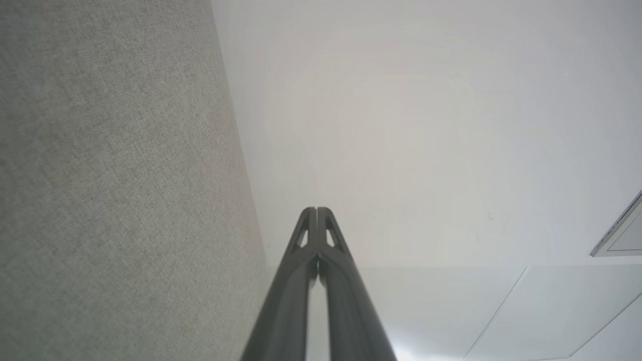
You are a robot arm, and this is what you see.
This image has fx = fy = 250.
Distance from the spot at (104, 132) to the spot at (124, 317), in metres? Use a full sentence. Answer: The 3D distance between the spot at (124, 317) and the spot at (104, 132) comes to 0.123 metres.
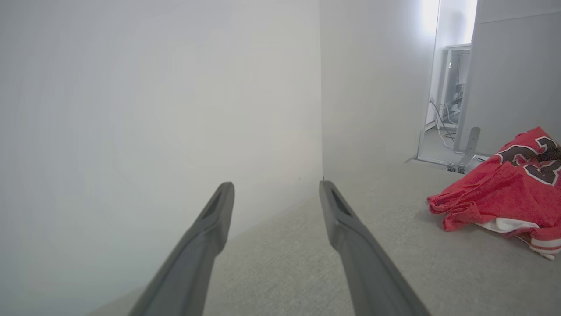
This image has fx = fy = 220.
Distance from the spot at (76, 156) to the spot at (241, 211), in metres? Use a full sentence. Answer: The 3D distance between the spot at (241, 211) and the spot at (76, 156) comes to 0.319 metres.
